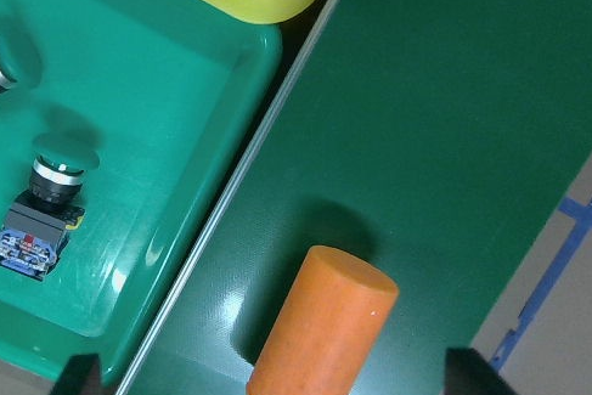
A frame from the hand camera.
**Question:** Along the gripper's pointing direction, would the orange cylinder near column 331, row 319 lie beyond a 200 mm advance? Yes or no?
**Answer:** No.

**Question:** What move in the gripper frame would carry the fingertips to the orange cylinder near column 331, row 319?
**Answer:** Right: 35 mm; down: 25 mm; forward: 96 mm.

